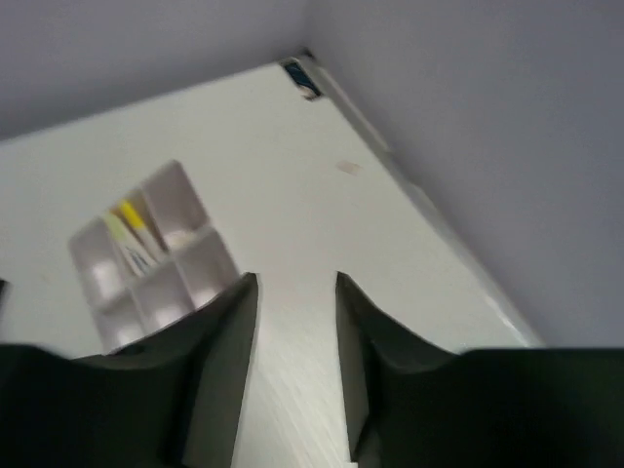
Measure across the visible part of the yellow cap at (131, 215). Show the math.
True size ~ 3.3 cm
Opposite edges: (122, 202), (140, 228)
Size in pixels = sqrt((140 - 122)**2 + (228 - 202)**2) = 32 px
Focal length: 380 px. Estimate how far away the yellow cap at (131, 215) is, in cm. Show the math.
Depth = focal length * true size / size in pixels = 380 * 3.3 / 32 = 39.2 cm
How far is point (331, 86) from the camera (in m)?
0.675
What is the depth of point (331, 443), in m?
0.403
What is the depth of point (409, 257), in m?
0.519
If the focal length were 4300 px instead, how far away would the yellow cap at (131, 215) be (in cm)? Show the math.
Depth = focal length * true size / size in pixels = 4300 * 3.3 / 32 = 443.4 cm
